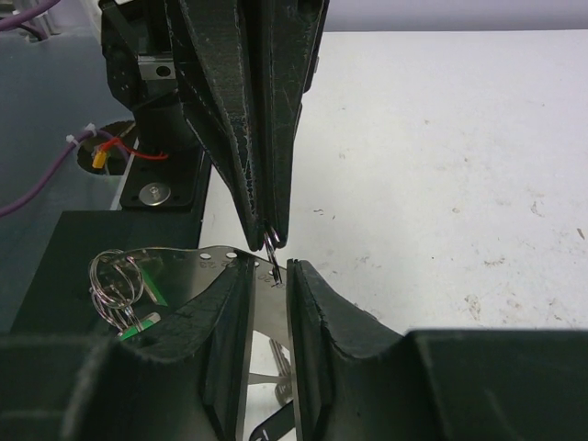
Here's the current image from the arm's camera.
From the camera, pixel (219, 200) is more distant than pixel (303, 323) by 279 mm.
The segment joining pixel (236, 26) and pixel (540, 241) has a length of 349 mm.
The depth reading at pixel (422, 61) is 560 mm.
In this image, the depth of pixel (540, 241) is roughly 363 mm.
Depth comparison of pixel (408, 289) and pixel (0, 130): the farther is pixel (0, 130).
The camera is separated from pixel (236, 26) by 120 mm.
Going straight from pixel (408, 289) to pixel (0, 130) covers 481 mm.
